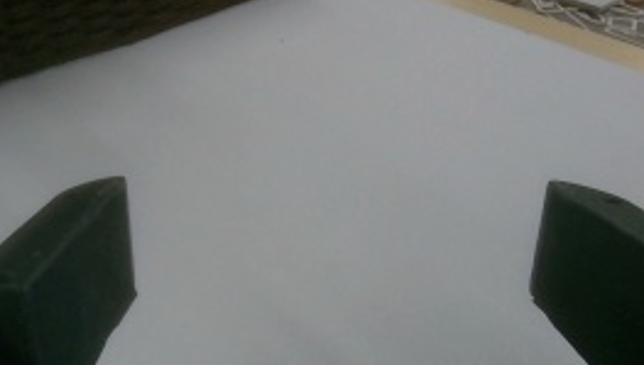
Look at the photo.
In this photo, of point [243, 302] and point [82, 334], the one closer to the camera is point [82, 334].
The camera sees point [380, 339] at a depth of 22 centimeters.
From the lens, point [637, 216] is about 9 centimeters away.
